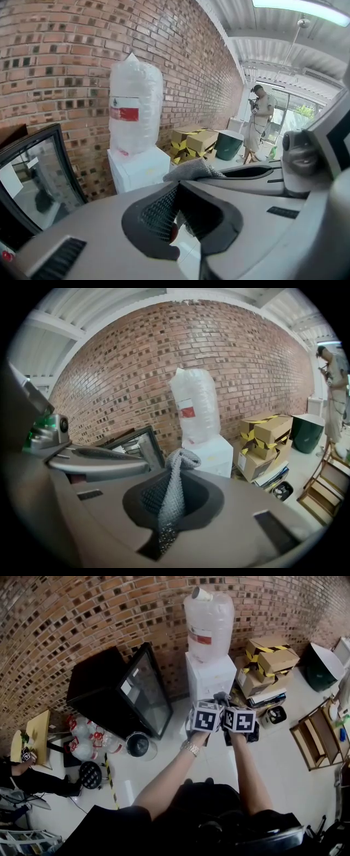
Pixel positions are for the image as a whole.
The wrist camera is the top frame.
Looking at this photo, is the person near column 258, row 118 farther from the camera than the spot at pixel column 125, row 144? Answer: yes
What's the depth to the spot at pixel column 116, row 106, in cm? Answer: 38.7 centimetres
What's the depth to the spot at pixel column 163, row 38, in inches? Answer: 25.2 inches
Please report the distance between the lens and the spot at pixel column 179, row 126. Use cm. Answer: 115.4 centimetres
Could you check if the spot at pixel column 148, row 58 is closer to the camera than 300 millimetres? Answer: no
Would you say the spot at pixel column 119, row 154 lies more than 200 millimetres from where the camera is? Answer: yes
